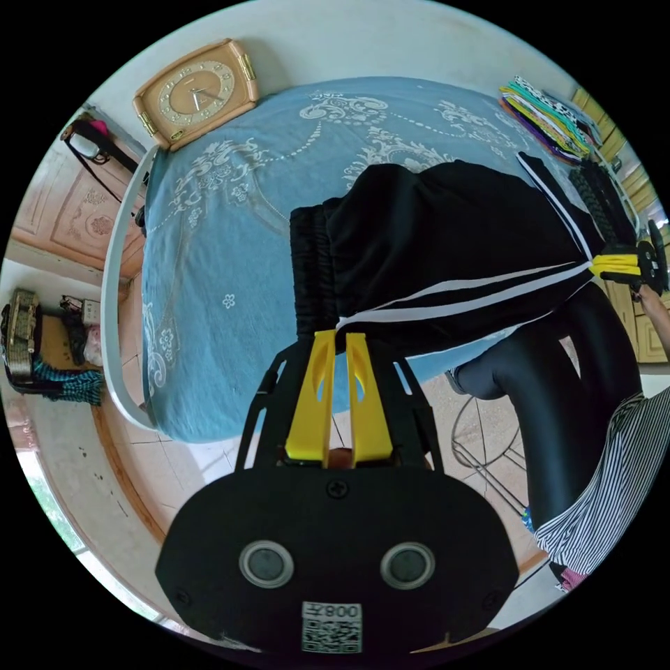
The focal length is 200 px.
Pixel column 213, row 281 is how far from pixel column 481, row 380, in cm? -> 52.2cm.
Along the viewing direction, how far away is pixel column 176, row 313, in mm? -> 263mm.
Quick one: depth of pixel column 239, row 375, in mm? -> 247mm.
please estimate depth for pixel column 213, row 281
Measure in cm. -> 26.2cm.
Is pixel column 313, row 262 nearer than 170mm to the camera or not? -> No.
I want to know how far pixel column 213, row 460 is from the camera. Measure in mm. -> 820mm.
